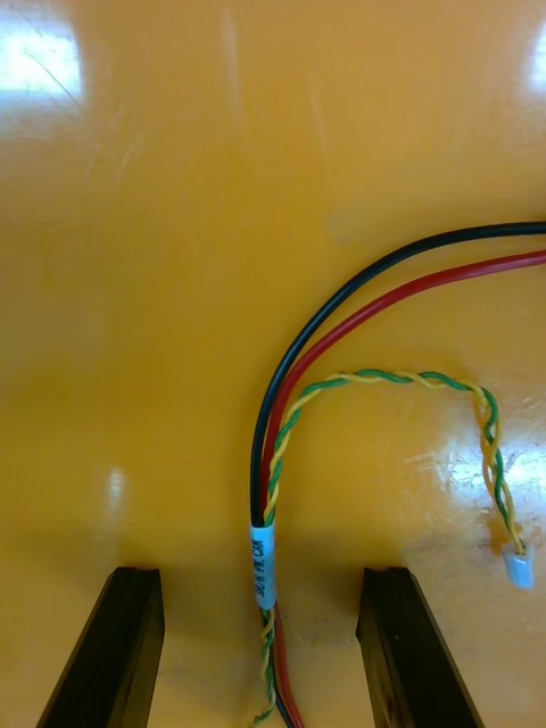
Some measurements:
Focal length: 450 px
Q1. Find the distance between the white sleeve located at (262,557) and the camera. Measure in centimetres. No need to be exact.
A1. 9

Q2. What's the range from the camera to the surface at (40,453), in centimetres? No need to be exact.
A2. 9

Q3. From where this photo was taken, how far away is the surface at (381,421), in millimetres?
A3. 82

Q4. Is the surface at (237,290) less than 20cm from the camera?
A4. Yes.

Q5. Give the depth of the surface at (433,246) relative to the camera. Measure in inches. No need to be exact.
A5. 3

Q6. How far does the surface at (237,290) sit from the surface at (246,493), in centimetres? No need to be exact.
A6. 4

